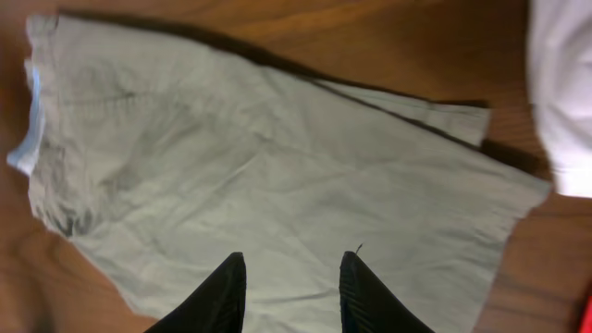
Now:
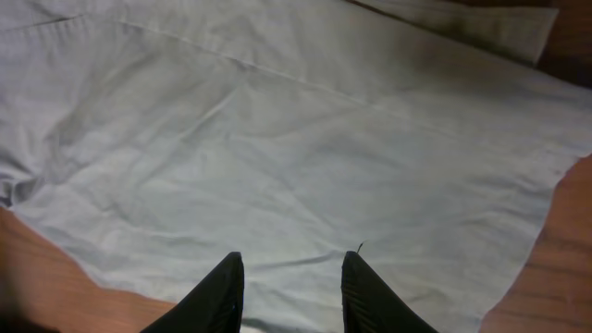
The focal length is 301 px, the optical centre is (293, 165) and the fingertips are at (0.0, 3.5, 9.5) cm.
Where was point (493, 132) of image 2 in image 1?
[452, 196]
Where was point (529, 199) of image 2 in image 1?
[484, 250]
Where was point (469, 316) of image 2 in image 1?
out of view
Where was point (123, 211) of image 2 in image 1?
[161, 246]
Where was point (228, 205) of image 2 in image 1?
[246, 246]
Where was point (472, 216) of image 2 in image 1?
[440, 263]
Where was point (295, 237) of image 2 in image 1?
[299, 275]
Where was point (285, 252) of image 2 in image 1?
[290, 289]
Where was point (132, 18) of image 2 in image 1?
[182, 98]
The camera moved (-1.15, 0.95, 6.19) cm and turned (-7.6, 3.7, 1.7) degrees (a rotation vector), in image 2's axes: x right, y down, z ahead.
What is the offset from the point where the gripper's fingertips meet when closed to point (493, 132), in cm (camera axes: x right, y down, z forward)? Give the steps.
Same point in image 1: (452, 196)
Lens distortion: small
Corrected for the turn = (452, 196) rotated by (7.6, -3.7, -1.7) degrees = (428, 151)
Shift in x = 428 - 493 = -65 px
Pixels from centre = 428 - 293 = 135 px
Depth = (focal length × move right - pixels from centre × move ahead) / shift = (301 × (-1.15) - 135 × 6.19) / (-65) = (-346.15 - 835.65) / (-65) = -1181.8 / (-65) = 18.2 cm
Right of the camera = (x - centre x) × depth / focal length = (493 - 293) × 18.2 / 301 = 12.1 cm
Down from the camera = (y - centre y) × depth / focal length = (132 - 165) × 18.2 / 301 = -2.0 cm
Offset = (right, down, depth) - fingertips = (12.1, -2.0, 18.2) - (0.0, 3.5, 9.5) = (12.1, -5.5, 8.7) cm
Between the fingers? no
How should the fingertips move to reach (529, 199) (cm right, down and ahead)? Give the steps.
Same point in image 1: (484, 250)
Lens distortion: small
Corrected for the turn = (484, 250) rotated by (7.6, -3.7, -1.7) degrees = (455, 201)
Shift in x = 455 - 529 = -74 px
Pixels from centre = 455 - 293 = 162 px
Depth = (focal length × move right - pixels from centre × move ahead) / shift = (301 × (-1.15) - 162 × 6.19) / (-74) = (-346.15 - 1002.78) / (-74) = -1348.93 / (-74) = 18.2 cm
Right of the camera ≈ 14.5 cm
Down from the camera ≈ 2.1 cm
Offset = (right, down, depth) - fingertips = (14.5, 2.1, 18.2) - (0.0, 3.5, 9.5) = (14.5, -1.4, 8.7) cm
Between the fingers? no
